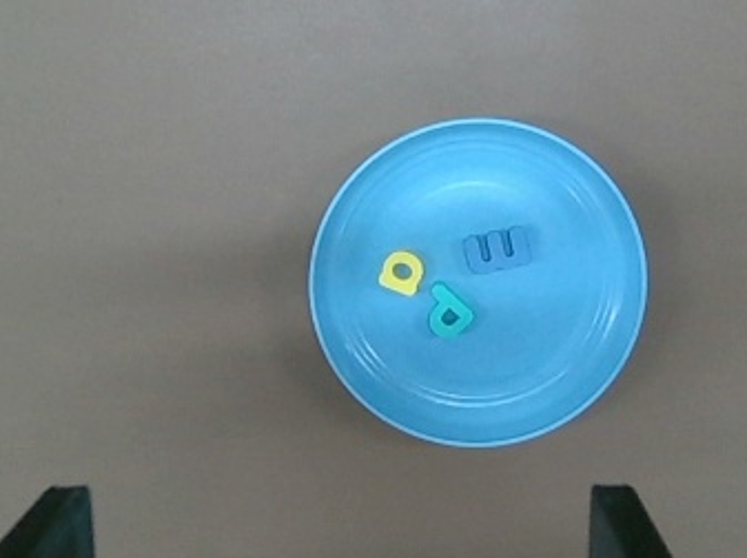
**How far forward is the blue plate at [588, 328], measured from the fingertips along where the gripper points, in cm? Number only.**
34.8

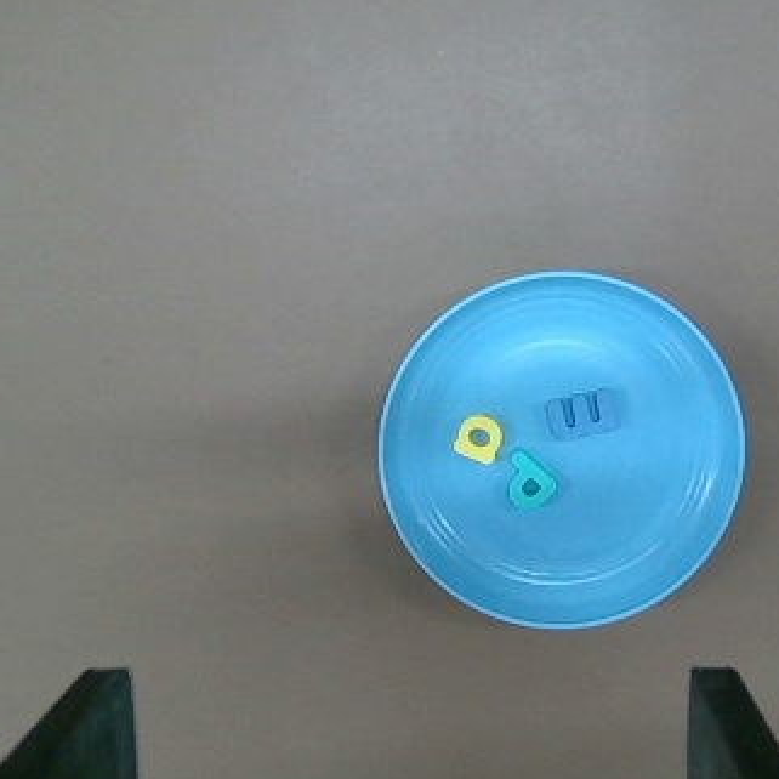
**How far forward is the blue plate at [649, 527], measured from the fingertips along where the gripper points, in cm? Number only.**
35.6

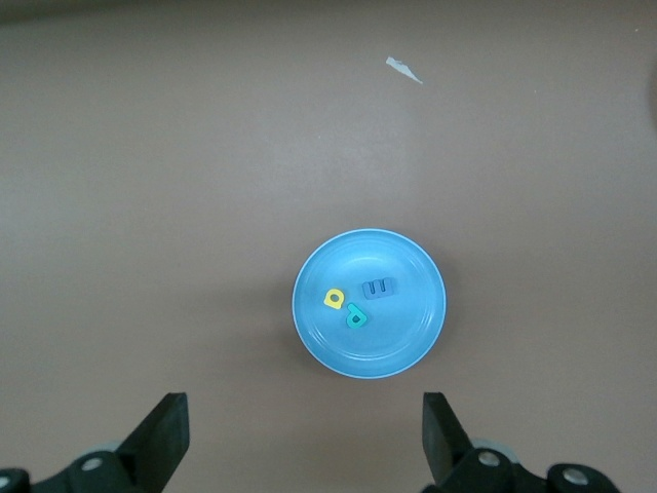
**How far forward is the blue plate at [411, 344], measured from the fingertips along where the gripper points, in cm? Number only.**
35.4

